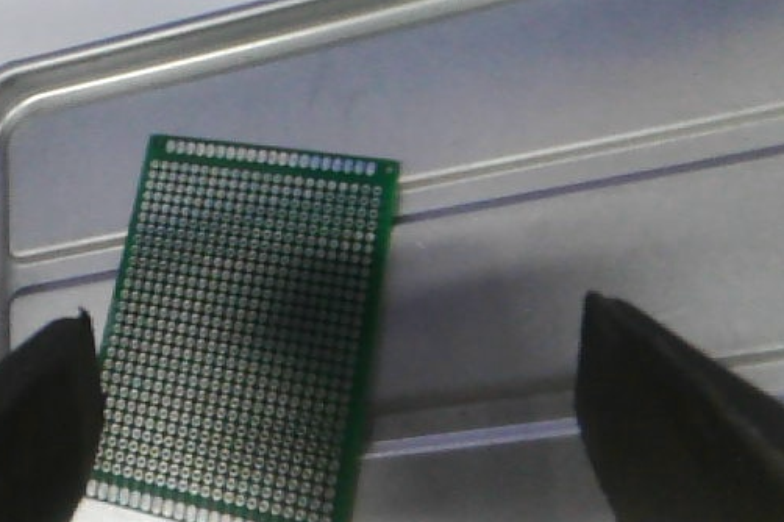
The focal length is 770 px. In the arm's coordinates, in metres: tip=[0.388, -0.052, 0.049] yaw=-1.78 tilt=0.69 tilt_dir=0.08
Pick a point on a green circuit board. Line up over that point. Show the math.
Green circuit board: at (239, 341)
Where the gripper would land: (393, 372)
Error right in the image ≈ -0.033 m
Error up in the image ≈ 0.007 m
Image right, in the arm's axes = (cos(yaw), sin(yaw)) = (cos(-1.78), sin(-1.78)) = (-0.208, -0.978)
Image up, in the arm's axes = (-sin(yaw), cos(yaw)) = (0.978, -0.208)
Move = error right × image right + error up × image up = -0.033 × (-0.208, -0.978) + 0.007 × (0.978, -0.208) = (0.014, 0.031) m
New position = tip + move = (0.388, -0.052) + (0.014, 0.031) = (0.402, -0.021) m
Length of the move = √(0.014² + 0.031²) = 0.034 m
Lined up already (within 0.02 m)? 0.034 ≥ 0.02, so no
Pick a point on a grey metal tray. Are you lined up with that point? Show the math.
Grey metal tray: at (597, 88)
Where the gripper would land: (393, 372)
Error right in the image ≈ 0.046 m
Error up in the image ≈ 0.058 m
Image right, in the arm's axes = (cos(yaw), sin(yaw)) = (cos(-1.78), sin(-1.78)) = (-0.208, -0.978)
Image up, in the arm's axes = (-sin(yaw), cos(yaw)) = (0.978, -0.208)
Move = error right × image right + error up × image up = 0.046 × (-0.208, -0.978) + 0.058 × (0.978, -0.208) = (0.047, -0.057) m
New position = tip + move = (0.388, -0.052) + (0.047, -0.057) = (0.435, -0.109) m
Length of the move = √(0.047² + (-0.057)²) = 0.074 m
Lined up (within 0.02 m)? 0.074 ≥ 0.02, so no
